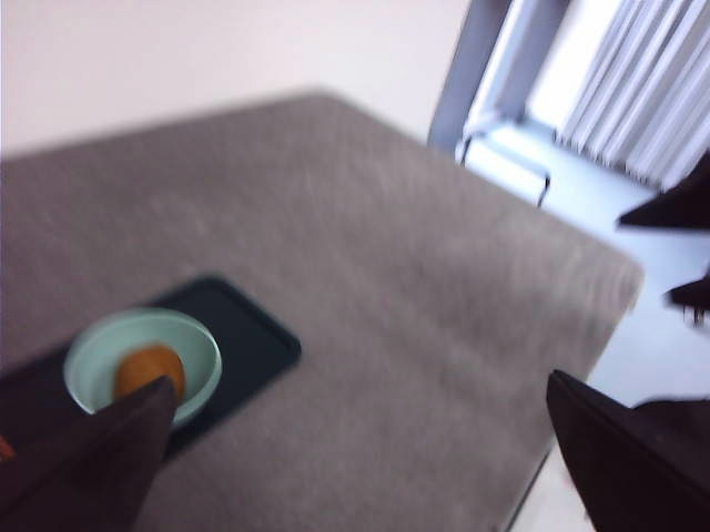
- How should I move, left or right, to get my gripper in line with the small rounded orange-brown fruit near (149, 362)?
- left
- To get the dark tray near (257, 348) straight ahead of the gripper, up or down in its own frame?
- down
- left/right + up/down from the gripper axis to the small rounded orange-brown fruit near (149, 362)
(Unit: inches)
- 7.5 in to the left, then 6.5 in down
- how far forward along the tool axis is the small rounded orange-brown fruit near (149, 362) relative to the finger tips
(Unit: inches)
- 11.1 in
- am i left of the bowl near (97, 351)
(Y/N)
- N
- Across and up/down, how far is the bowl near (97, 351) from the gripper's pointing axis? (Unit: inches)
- 9.5 in to the left, then 6.3 in down
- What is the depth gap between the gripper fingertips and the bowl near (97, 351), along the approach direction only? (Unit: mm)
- 296 mm
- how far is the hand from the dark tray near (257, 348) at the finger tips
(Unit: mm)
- 442 mm
